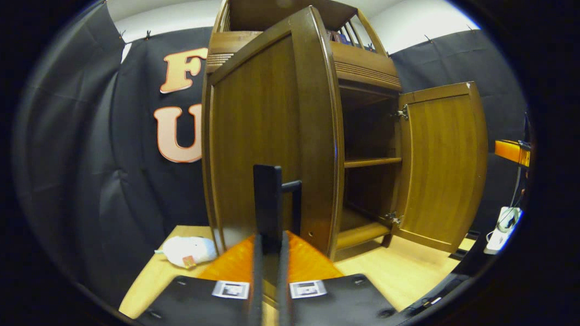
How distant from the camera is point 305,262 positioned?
0.09 meters

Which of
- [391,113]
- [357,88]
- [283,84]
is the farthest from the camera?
[391,113]

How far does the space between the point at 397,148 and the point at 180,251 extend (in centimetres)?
77.3

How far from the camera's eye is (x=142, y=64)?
58.1 centimetres

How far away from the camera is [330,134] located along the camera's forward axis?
119 mm

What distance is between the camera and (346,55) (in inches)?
14.62

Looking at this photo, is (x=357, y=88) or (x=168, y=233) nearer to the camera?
(x=357, y=88)

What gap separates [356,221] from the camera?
63.0 centimetres

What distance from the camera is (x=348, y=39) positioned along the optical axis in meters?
0.62

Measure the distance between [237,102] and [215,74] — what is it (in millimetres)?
129

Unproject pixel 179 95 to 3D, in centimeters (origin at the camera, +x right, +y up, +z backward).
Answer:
(-53.0, 37.6, -66.9)

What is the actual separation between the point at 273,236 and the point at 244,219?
6.25 inches

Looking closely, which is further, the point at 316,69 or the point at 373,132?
the point at 373,132

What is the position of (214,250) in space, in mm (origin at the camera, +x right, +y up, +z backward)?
(-242, -344, -481)

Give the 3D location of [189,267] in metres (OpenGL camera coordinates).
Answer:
(-0.305, -0.394, -0.400)

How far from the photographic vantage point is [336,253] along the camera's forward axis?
0.55 meters

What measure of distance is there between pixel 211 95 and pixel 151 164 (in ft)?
2.25

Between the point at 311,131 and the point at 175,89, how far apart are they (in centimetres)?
87.3

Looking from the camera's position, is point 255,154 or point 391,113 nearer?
point 255,154

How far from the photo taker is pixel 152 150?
67.9 cm

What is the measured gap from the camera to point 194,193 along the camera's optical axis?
30.33 inches

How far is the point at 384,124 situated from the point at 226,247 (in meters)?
0.63

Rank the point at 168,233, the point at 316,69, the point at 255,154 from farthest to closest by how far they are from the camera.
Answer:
the point at 168,233, the point at 255,154, the point at 316,69
